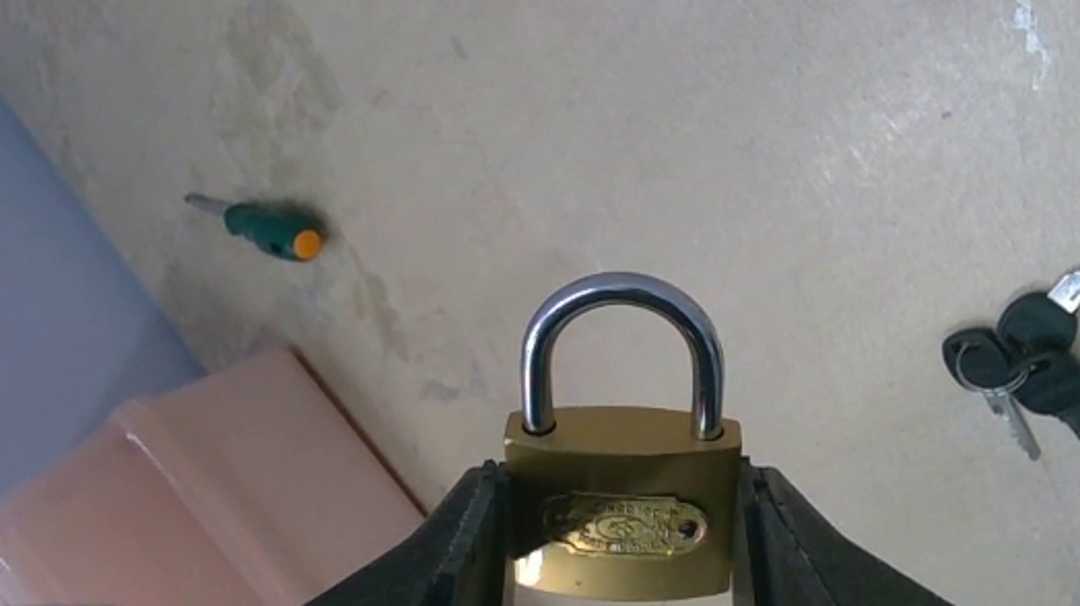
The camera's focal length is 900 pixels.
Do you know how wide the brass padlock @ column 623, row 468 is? 3.7 cm
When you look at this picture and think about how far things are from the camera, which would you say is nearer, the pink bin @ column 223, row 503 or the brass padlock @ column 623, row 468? the brass padlock
